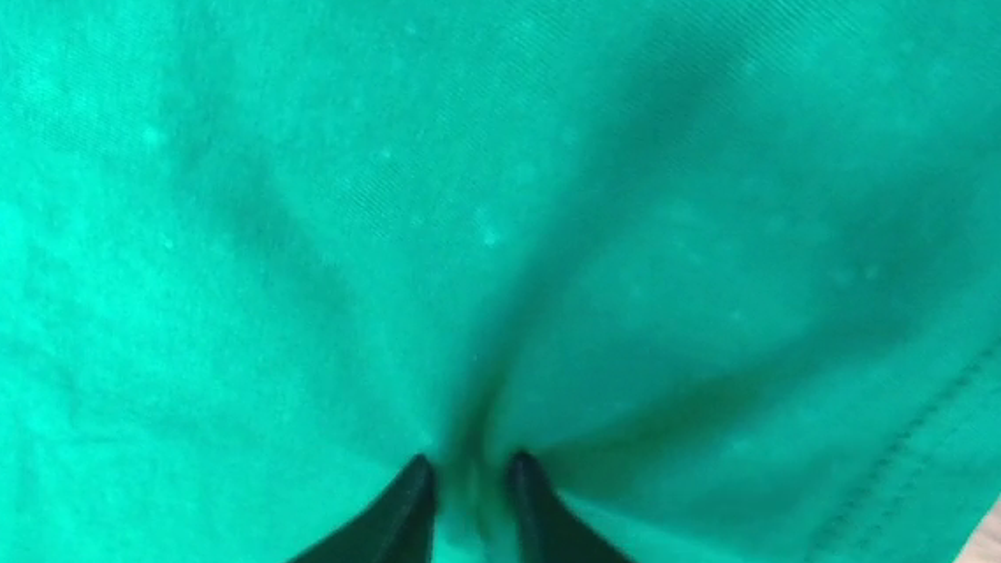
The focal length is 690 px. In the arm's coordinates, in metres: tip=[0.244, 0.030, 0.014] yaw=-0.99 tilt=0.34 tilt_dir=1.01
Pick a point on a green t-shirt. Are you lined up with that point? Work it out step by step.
Green t-shirt: at (692, 226)
Going straight down, the gripper lands at: (475, 453)
Gap right in the image ≈ 0.040 m
Gap up in the image ≈ 0.055 m
Image right, in the arm's axes = (cos(yaw), sin(yaw)) = (cos(-0.99), sin(-0.99)) = (0.549, -0.836)
Image up, in the arm's axes = (-sin(yaw), cos(yaw)) = (0.836, 0.549)
Move = gap right × image right + gap up × image up = 0.040 × (0.549, -0.836) + 0.055 × (0.836, 0.549) = (0.068, -0.003) m
Goal = tip + move = (0.244, 0.030) + (0.068, -0.003) = (0.312, 0.027) m
Length of the move = √(0.068² + (-0.003)²) = 0.068 m
Lined up (within 0.02 m)? 0.068 ≥ 0.02, so no
